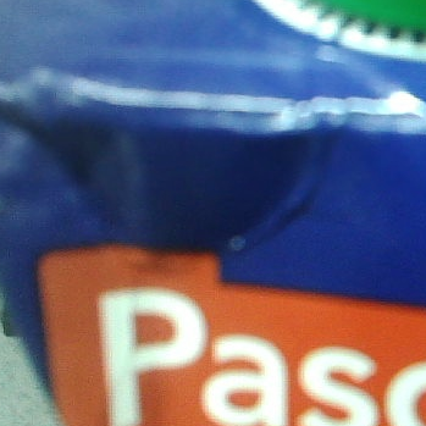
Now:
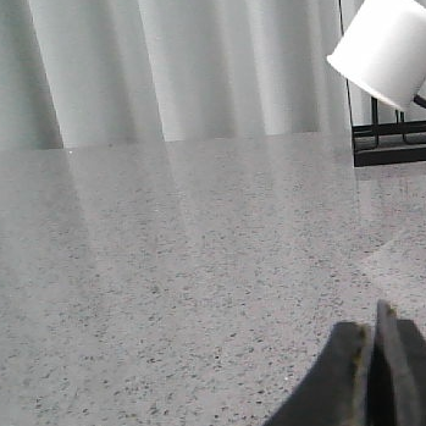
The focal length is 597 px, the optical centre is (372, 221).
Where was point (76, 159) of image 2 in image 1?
out of view
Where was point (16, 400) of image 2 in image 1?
out of view
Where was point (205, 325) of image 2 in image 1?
out of view
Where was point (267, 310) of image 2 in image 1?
out of view
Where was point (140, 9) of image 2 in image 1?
out of view
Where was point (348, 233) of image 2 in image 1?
out of view
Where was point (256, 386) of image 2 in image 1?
out of view
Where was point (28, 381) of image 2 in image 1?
out of view
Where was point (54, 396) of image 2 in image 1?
out of view
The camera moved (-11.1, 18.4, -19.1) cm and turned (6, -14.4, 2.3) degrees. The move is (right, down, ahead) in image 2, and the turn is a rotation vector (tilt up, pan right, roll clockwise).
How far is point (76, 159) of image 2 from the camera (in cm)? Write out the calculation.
Same point in image 1: out of view, so can't triangulate
Estimated depth ≈ 72.6 cm
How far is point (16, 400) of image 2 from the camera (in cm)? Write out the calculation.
Same point in image 1: out of view, so can't triangulate
Estimated depth ≈ 27.7 cm
